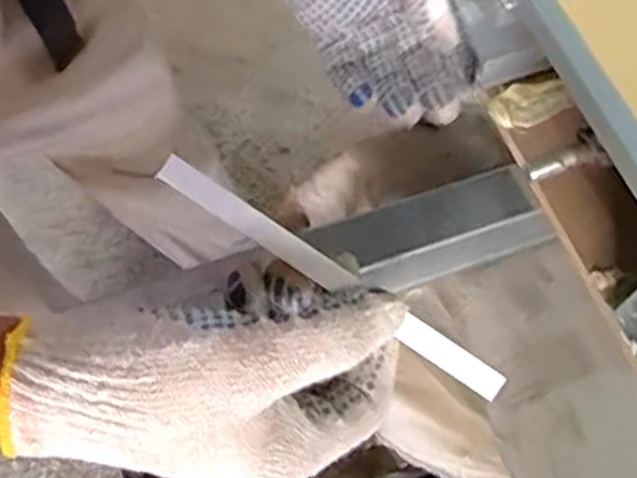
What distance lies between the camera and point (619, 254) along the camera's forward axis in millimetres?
330

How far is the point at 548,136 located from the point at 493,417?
14.7 centimetres

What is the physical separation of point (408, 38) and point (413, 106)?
43 mm

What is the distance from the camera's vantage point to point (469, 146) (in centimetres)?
42.4

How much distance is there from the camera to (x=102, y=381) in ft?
0.790

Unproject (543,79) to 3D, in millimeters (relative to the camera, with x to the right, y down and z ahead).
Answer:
(116, -82, 375)

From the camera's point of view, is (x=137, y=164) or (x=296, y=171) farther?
(x=296, y=171)

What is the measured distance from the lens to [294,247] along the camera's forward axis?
0.952 feet

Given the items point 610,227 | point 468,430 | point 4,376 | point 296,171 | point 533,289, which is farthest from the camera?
point 296,171

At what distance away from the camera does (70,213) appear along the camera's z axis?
1.387m

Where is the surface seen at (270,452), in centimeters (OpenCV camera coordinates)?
(-1.7, 7.7, 26.1)

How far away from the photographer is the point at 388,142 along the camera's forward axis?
1.463ft

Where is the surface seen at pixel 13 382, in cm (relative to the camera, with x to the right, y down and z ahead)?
(-10.0, 4.7, 23.8)

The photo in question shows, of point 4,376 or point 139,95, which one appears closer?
point 4,376

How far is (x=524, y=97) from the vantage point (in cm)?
37.0

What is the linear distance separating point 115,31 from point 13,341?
0.414m

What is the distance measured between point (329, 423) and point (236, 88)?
123.4 centimetres

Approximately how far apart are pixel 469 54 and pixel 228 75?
1094 mm

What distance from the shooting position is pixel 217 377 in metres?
0.243

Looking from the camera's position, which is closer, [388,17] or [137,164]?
[388,17]

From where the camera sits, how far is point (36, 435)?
242 mm

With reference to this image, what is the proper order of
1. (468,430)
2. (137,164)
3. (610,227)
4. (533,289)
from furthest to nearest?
(137,164), (468,430), (533,289), (610,227)

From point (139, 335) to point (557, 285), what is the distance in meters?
0.234
